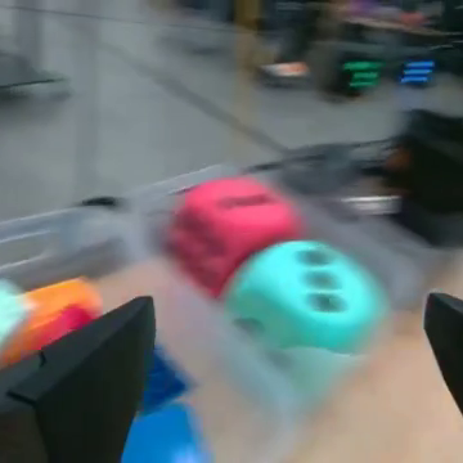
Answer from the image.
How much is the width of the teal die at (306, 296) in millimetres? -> 88 millimeters
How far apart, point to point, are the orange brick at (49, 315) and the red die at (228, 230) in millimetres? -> 131 millimeters
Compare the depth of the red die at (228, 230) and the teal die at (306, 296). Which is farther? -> the red die
